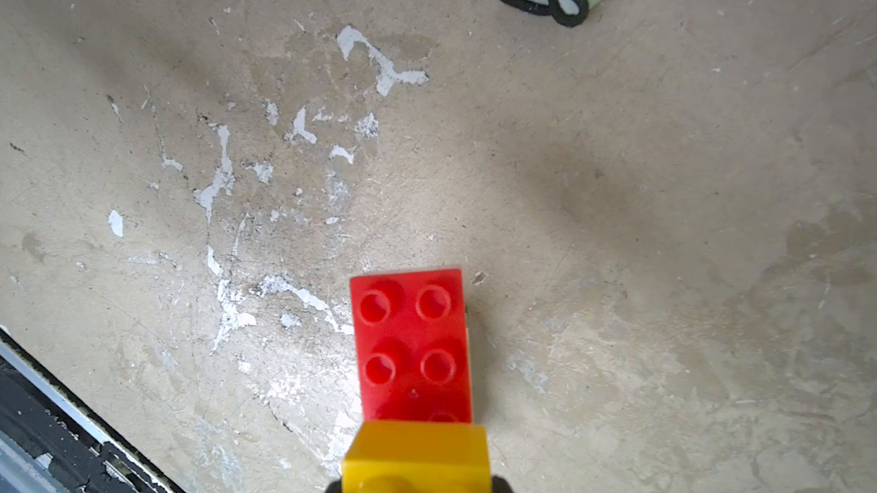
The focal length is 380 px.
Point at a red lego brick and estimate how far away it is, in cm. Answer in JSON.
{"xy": [409, 308], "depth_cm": 10.5}
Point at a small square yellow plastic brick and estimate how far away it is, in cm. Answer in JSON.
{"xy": [417, 467], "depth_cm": 8.0}
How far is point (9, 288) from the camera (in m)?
0.291
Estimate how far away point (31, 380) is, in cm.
29.6
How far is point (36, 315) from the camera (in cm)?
29.0
